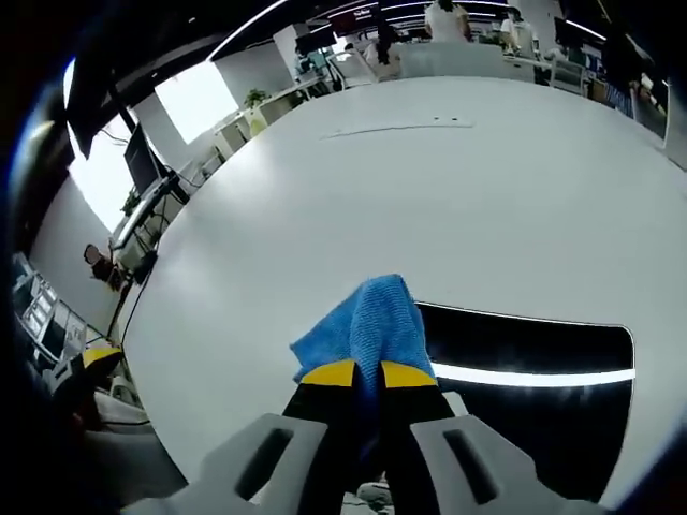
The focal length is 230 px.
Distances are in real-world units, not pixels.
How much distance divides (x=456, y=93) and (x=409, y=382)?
0.681 metres

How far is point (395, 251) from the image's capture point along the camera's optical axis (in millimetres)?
193

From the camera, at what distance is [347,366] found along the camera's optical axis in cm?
9.7

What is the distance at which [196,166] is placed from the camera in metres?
3.147

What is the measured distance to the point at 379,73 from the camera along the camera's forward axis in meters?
1.283

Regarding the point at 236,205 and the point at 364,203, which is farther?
the point at 236,205

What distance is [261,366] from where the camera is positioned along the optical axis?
16.3 cm

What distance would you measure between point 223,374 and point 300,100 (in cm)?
392.5

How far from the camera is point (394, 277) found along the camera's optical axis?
0.439ft

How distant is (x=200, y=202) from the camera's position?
506 mm

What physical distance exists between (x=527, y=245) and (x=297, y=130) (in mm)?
638

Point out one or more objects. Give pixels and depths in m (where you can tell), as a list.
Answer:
- dark rectangular mirror (537, 386)
- blue cleaning cloth (371, 328): 0.113 m

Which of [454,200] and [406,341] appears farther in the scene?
[454,200]

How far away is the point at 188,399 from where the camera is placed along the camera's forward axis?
6.19 inches

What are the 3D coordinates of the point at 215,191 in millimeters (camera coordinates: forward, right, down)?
(495, -368, -185)

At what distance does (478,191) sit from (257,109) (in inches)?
139.34

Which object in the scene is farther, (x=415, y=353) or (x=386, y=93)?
(x=386, y=93)

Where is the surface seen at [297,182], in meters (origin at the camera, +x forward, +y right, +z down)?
(0.331, -0.089, -0.123)
